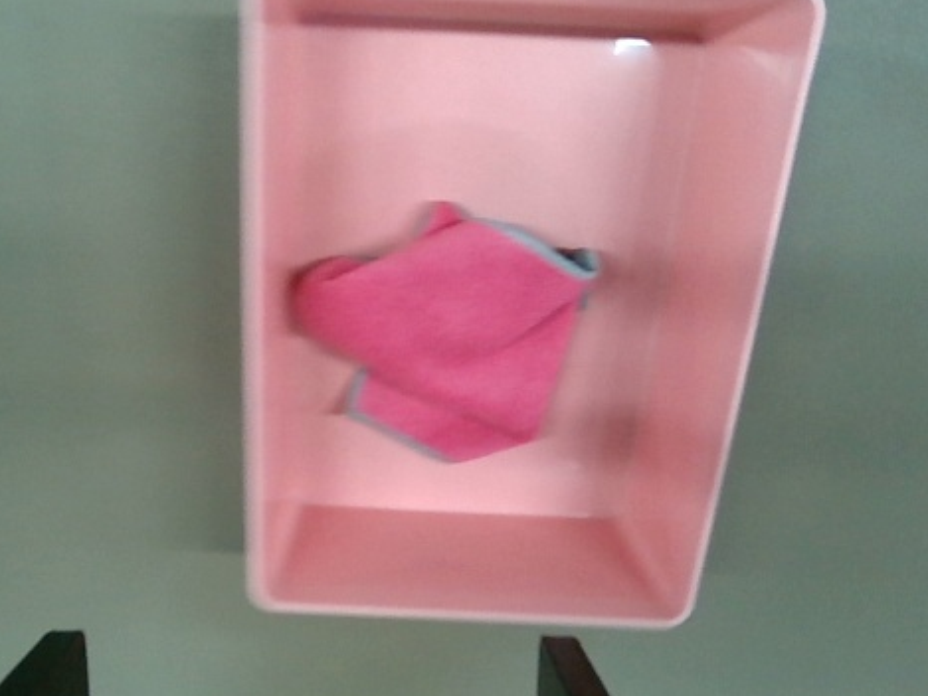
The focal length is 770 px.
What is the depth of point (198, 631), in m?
0.55
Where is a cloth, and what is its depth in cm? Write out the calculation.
Location: (450, 335)
Endpoints: (390, 433), (466, 215)
Apparent size = √((466 − 390)² + (433 − 215)²) = 231 px
Physical size ≈ 14.4 cm
Depth = focal length × physical size ÷ apparent size = 770 × 14.4 ÷ 231 = 48.0 cm
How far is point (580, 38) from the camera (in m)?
0.41
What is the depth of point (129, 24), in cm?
41.4
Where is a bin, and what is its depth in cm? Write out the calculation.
Location: (733, 313)
Endpoints: (242, 280), (758, 308)
Apparent size = √((758 − 242)² + (308 − 280)²) = 517 px
Physical size ≈ 24.4 cm
Depth = focal length × physical size ÷ apparent size = 770 × 24.4 ÷ 517 = 36.3 cm
